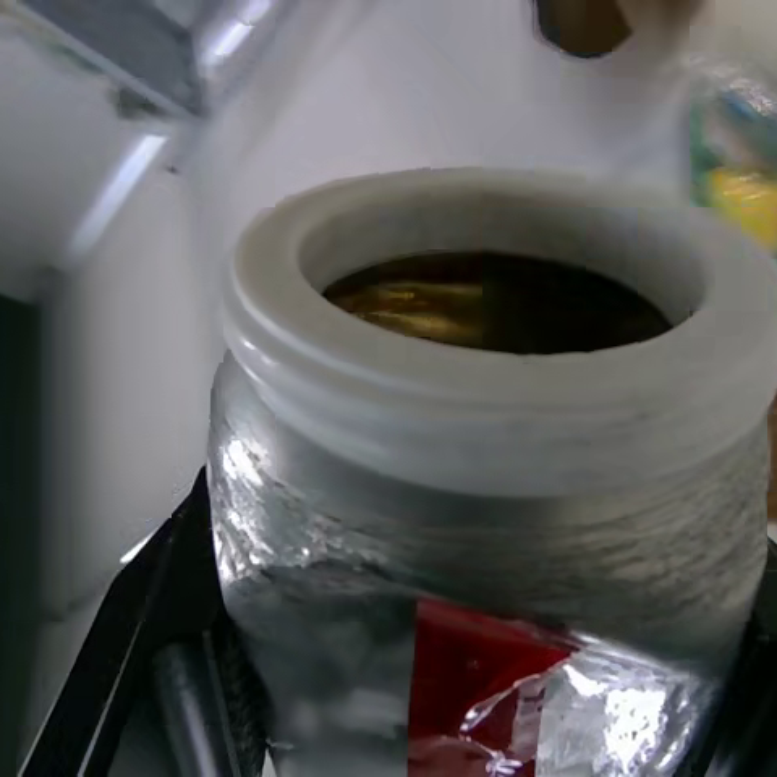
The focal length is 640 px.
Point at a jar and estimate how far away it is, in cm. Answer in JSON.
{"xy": [585, 543], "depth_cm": 5.3}
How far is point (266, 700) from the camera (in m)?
0.064
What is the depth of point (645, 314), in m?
0.062
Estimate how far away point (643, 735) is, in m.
0.059
